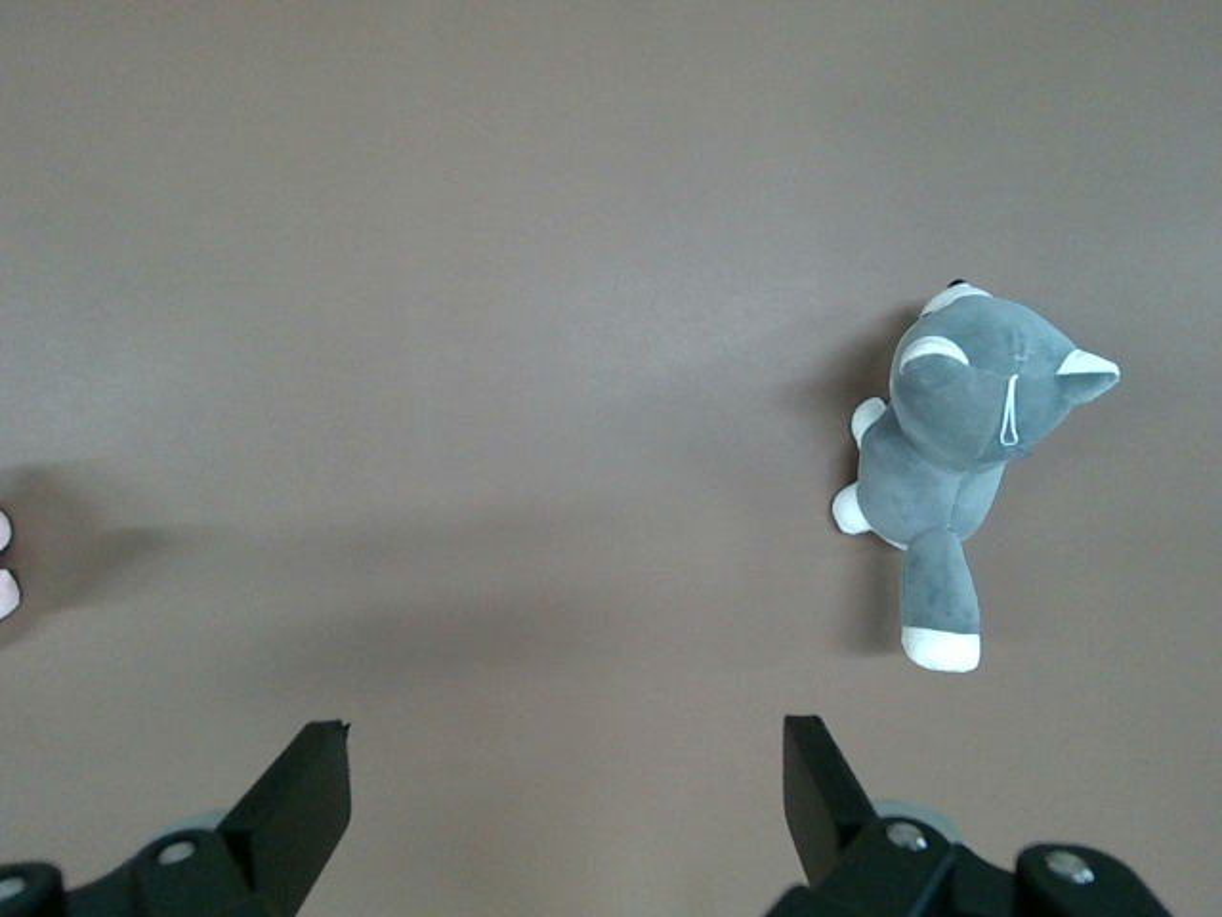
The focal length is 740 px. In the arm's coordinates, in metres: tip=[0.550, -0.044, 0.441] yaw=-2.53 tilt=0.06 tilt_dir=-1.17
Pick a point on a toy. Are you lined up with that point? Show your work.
Toy: pixel (986, 377)
Where the gripper would land: (591, 504)
Error right in the image ≈ 0.252 m
Error up in the image ≈ 0.092 m
Image right, in the arm's axes = (cos(yaw), sin(yaw)) = (cos(-2.53), sin(-2.53)) = (-0.819, -0.574)
Image up, in the arm's axes = (-sin(yaw), cos(yaw)) = (0.574, -0.819)
Move = error right × image right + error up × image up = 0.252 × (-0.819, -0.574) + 0.092 × (0.574, -0.819) = (-0.154, -0.220) m
Goal = tip + move = (0.550, -0.044) + (-0.154, -0.220) = (0.396, -0.264) m
Length of the move = √((-0.154)² + (-0.220)²) = 0.269 m
Lined up (within 0.02 m)? 0.269 ≥ 0.02, so no
